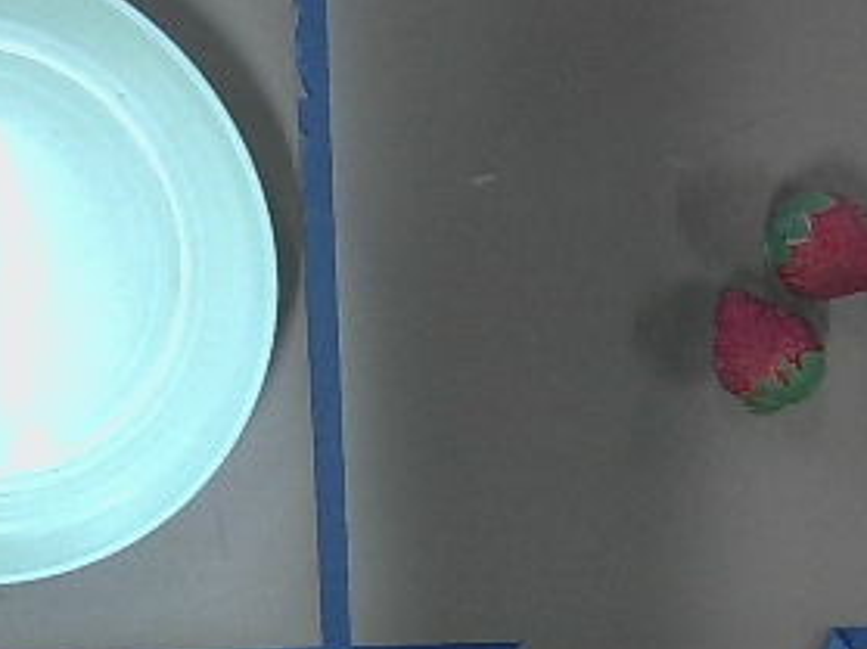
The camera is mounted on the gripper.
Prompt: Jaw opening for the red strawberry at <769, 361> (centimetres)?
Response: 3.3 cm.

